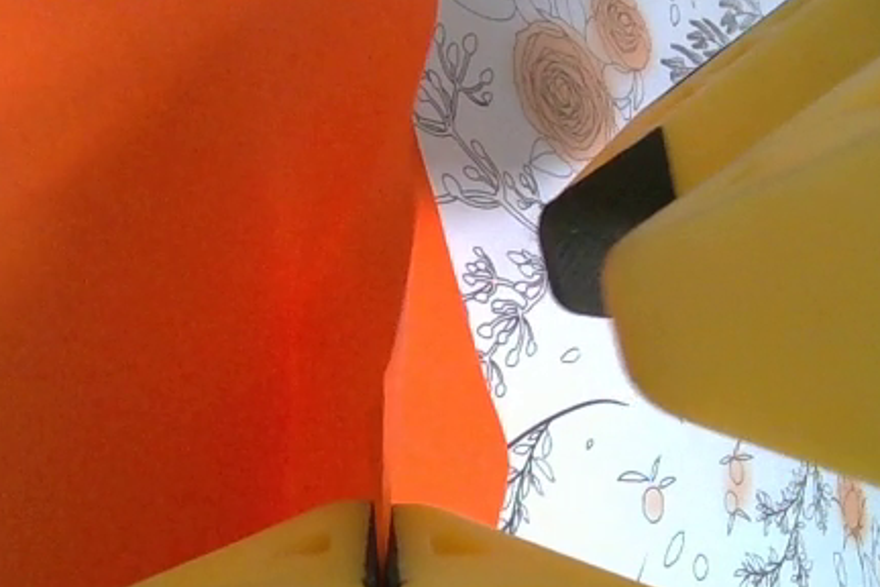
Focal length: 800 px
(1) What lateral offset separates the orange sheet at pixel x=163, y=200 from the gripper's fingertips?
a. right by 1.3 inches b. left by 1.3 inches
Solution: b
(2) I want to point straight at the orange sheet. In my camera view, up or down?
a. down b. up
Solution: b
(3) Tell me how much farther the gripper must advance to line up with the orange sheet.
a. 0.4 inches b. 0.7 inches c. 1.1 inches d. 1.8 inches
Solution: d
